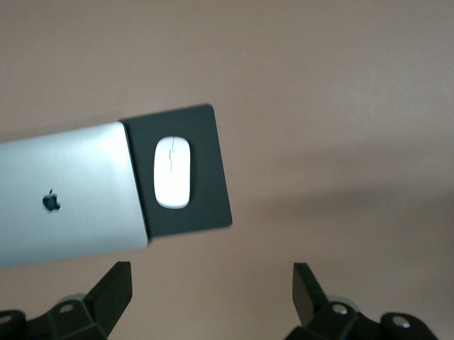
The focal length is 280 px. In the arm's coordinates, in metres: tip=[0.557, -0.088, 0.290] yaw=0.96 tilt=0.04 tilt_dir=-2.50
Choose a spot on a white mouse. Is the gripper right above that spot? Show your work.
White mouse: at (172, 154)
Where the gripper would land: (230, 196)
Offset right in the image ≈ -0.089 m
Offset up in the image ≈ 0.073 m
Image right, in the arm's axes = (cos(yaw), sin(yaw)) = (cos(0.96), sin(0.96)) = (0.574, 0.819)
Image up, in the arm's axes = (-sin(yaw), cos(yaw)) = (-0.819, 0.574)
Move = offset right × image right + offset up × image up = -0.089 × (0.574, 0.819) + 0.073 × (-0.819, 0.574) = (-0.111, -0.031) m
Target = tip + move = (0.557, -0.088) + (-0.111, -0.031) = (0.446, -0.119) m
Length of the move = √((-0.111)² + (-0.031)²) = 0.115 m
Lined up (within 0.02 m)? 0.115 ≥ 0.02, so no
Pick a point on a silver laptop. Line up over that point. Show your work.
Silver laptop: at (69, 205)
Where the gripper would land: (230, 196)
Offset right in the image ≈ -0.270 m
Offset up in the image ≈ -0.008 m
Image right, in the arm's axes = (cos(yaw), sin(yaw)) = (cos(0.96), sin(0.96)) = (0.574, 0.819)
Image up, in the arm's axes = (-sin(yaw), cos(yaw)) = (-0.819, 0.574)
Move = offset right × image right + offset up × image up = -0.270 × (0.574, 0.819) + (-0.008) × (-0.819, 0.574) = (-0.148, -0.226) m
Target = tip + move = (0.557, -0.088) + (-0.148, -0.226) = (0.409, -0.314) m
Length of the move = √((-0.148)² + (-0.226)²) = 0.270 m
Lined up to begin with (within 0.02 m)? 0.270 ≥ 0.02, so no
